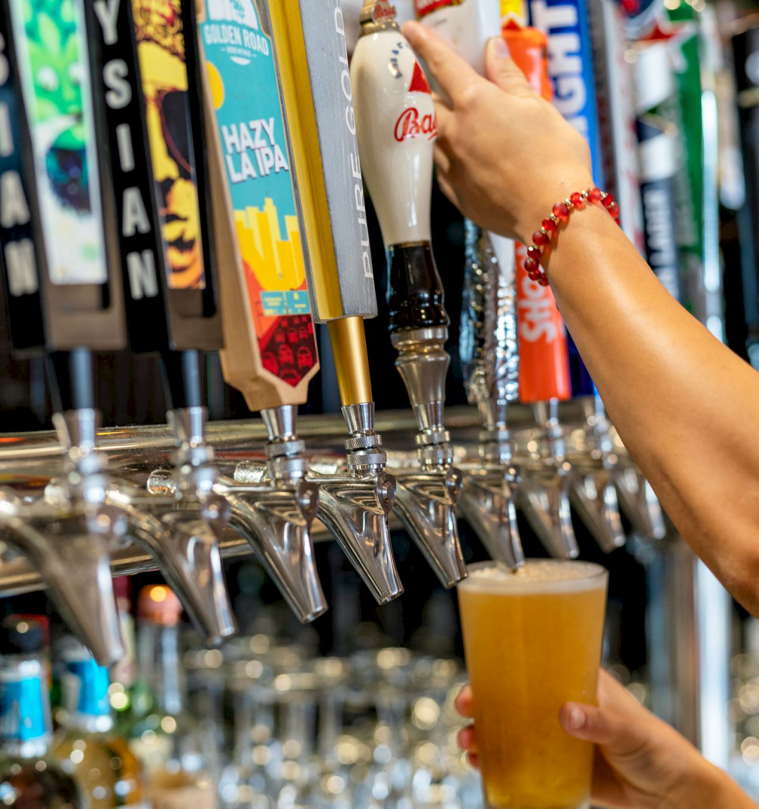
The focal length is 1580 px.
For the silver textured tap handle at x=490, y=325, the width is 0.03 metres.
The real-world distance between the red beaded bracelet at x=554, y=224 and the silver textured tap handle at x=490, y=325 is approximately 0.11 metres.
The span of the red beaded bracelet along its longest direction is 0.06 metres.
